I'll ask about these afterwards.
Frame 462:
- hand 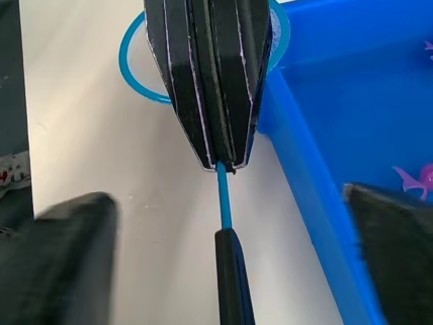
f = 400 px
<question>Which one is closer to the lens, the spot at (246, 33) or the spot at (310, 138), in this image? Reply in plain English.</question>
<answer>Looks like the spot at (246, 33).</answer>
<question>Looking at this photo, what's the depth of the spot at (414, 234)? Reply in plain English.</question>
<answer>The camera is 0.071 meters from the spot at (414, 234).</answer>
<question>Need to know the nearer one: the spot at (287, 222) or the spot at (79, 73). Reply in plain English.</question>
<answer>I'd say the spot at (287, 222).</answer>
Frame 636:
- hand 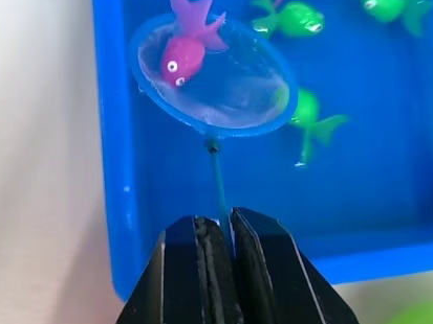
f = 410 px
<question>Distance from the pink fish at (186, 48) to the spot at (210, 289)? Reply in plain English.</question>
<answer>Somewhere around 0.128 meters.</answer>
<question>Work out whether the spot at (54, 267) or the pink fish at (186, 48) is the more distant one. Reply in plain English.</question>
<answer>That's the spot at (54, 267).</answer>
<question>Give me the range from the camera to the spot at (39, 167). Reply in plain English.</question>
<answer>The spot at (39, 167) sits about 0.217 meters away.</answer>
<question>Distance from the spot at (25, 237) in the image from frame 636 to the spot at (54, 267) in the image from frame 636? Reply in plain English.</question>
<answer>About 0.022 meters.</answer>
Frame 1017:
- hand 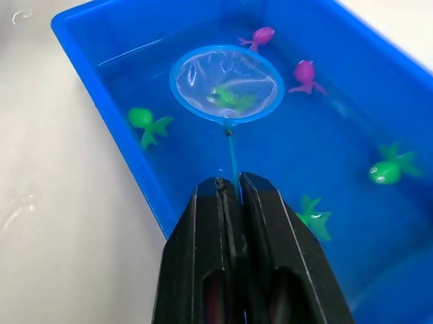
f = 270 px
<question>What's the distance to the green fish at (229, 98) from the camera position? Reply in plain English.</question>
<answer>That's 0.177 meters.</answer>
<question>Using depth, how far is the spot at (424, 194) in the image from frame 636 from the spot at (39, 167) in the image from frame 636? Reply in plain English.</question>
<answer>The distance is about 0.216 meters.</answer>
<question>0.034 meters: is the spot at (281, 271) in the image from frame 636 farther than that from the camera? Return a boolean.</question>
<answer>True</answer>
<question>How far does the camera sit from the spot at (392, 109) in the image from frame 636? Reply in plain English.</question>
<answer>It's roughly 0.249 meters from the lens.</answer>
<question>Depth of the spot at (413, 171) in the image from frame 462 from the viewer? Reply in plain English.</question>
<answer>It's about 0.278 meters away.</answer>
